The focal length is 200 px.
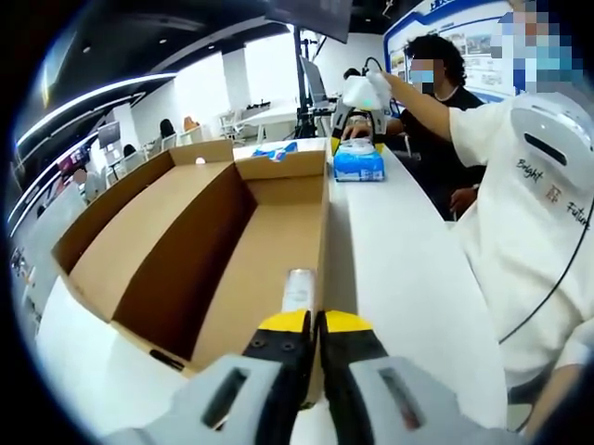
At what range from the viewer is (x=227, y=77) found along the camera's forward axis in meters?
3.37

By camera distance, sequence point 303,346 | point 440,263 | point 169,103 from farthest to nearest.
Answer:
point 169,103, point 440,263, point 303,346

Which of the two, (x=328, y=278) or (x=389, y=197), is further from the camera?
(x=389, y=197)

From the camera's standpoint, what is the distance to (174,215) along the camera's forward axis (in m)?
0.17

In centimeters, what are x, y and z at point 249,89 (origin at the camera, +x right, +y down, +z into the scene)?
(-146.8, -323.0, 363.0)

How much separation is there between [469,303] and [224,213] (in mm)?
342

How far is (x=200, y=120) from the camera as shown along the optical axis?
154.11 inches

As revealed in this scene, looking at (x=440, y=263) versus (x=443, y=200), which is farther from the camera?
(x=443, y=200)

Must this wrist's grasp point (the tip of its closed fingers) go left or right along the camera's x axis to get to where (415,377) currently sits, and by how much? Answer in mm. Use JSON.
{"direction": "right", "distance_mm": 39}

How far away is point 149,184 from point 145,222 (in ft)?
0.49

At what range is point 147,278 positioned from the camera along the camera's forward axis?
119 mm

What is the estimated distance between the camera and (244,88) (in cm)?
361.1

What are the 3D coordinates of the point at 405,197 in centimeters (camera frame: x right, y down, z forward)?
(17.3, -5.1, 32.8)

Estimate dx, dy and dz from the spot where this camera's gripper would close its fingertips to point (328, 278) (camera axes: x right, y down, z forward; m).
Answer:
(0.022, 0.009, 0.089)

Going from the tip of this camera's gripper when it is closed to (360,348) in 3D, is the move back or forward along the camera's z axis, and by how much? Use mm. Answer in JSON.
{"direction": "back", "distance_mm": 55}

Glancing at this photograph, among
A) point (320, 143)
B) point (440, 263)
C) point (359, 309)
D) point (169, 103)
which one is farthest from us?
point (169, 103)

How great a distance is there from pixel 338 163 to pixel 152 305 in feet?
1.20

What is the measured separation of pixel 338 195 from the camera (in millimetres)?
354

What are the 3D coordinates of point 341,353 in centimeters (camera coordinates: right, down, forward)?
(1.2, 5.3, 6.7)

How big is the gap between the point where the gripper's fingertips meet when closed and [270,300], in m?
0.08

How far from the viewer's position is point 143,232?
147 mm

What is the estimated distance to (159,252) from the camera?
139 millimetres

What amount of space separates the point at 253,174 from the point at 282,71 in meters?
4.67

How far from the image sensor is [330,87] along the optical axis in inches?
139.80

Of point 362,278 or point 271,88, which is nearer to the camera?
point 362,278

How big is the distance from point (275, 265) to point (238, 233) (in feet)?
0.32

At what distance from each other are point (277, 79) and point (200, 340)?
4.90 meters
